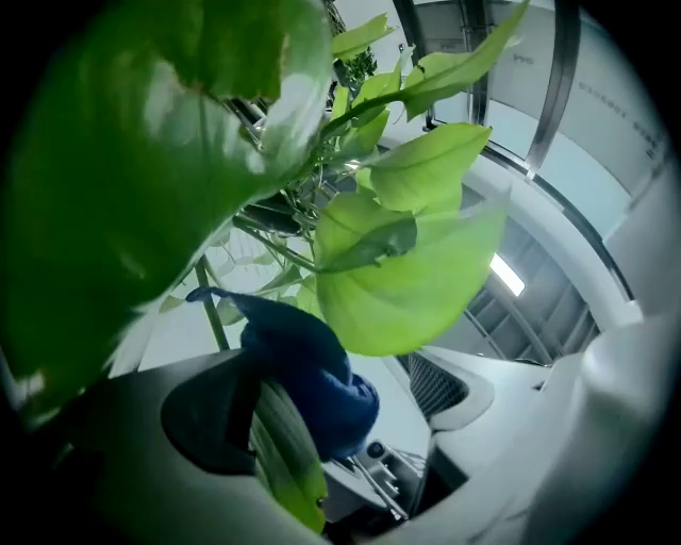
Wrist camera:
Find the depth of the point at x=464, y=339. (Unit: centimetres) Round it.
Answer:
137 centimeters
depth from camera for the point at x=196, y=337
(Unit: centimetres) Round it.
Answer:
27 centimeters
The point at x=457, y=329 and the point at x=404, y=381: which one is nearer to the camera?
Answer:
the point at x=404, y=381
